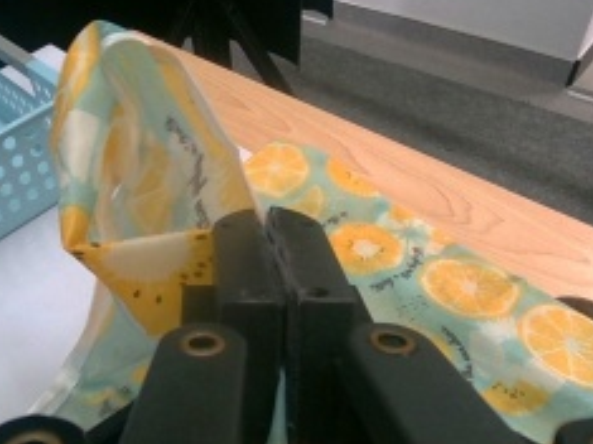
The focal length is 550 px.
Q1. Say the depth of the point at (553, 36). Round it.
A1. The camera is 5 feet from the point at (553, 36).

Q2. In the actual world, the point at (314, 59) is how far from the point at (553, 36)? Round it.
A2. approx 2 feet

Q3. Can you measure the point at (488, 160) to the point at (13, 291)? Round it.
A3. approx 4 feet

